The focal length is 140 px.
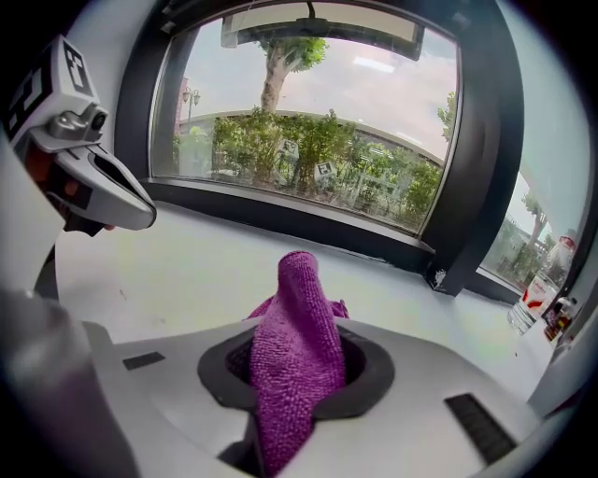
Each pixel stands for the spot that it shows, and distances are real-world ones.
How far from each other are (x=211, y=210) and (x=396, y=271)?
380 mm

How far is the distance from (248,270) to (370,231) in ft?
0.64

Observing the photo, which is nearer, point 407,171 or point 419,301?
point 419,301

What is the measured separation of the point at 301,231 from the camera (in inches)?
9.59

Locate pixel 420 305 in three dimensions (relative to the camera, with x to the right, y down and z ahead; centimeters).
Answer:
(17.6, 9.0, 15.6)

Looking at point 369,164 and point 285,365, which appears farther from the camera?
point 369,164

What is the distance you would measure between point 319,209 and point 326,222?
0.04 m

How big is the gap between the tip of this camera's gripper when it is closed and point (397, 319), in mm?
134

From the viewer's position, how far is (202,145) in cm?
30.9

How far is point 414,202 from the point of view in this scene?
252 millimetres

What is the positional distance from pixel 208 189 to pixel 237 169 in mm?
98

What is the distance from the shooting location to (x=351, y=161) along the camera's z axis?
25.7 centimetres

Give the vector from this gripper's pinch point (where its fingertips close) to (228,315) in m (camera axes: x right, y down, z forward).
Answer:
(-0.057, 0.013, 0.007)

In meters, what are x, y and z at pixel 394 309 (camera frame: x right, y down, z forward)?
(0.122, 0.084, 0.149)

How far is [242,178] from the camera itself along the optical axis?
322 mm

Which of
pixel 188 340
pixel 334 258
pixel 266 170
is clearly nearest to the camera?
pixel 188 340

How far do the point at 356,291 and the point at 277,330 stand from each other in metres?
0.13

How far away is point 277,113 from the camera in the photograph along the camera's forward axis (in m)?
0.24

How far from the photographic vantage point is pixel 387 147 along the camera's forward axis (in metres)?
0.23

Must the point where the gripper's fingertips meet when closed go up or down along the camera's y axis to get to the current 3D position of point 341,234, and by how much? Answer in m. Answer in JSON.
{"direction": "up", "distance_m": 0.068}

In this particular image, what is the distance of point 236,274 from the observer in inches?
6.15

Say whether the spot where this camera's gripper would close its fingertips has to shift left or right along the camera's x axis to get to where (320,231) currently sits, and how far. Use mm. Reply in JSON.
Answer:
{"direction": "right", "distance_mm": 44}

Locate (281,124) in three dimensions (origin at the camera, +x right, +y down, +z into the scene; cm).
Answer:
(-3.6, -26.1, 25.4)

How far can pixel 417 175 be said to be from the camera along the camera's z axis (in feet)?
0.75

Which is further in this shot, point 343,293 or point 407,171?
point 407,171

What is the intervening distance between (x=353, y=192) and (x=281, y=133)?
205mm

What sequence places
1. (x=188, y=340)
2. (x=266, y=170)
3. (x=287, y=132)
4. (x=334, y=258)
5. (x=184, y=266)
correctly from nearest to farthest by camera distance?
(x=188, y=340)
(x=184, y=266)
(x=334, y=258)
(x=287, y=132)
(x=266, y=170)
